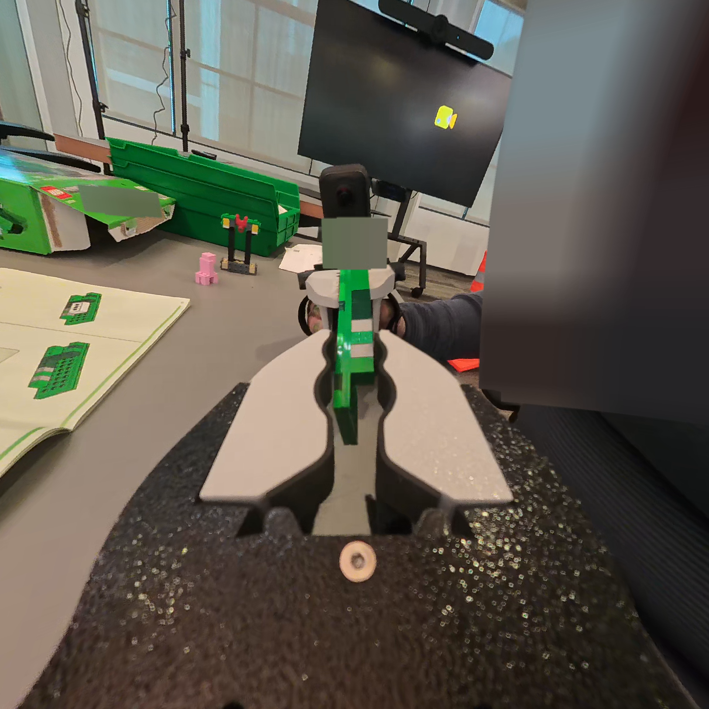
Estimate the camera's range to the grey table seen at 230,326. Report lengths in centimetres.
It's about 32.9 centimetres away.
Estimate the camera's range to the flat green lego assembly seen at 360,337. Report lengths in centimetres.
It's about 13.4 centimetres away.
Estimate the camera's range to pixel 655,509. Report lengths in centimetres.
It's about 17.5 centimetres away.
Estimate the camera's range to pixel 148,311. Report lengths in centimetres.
It's about 30.6 centimetres away.
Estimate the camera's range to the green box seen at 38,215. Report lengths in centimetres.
It's about 33.4 centimetres away.
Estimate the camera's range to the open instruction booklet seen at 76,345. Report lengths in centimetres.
It's about 23.9 centimetres away.
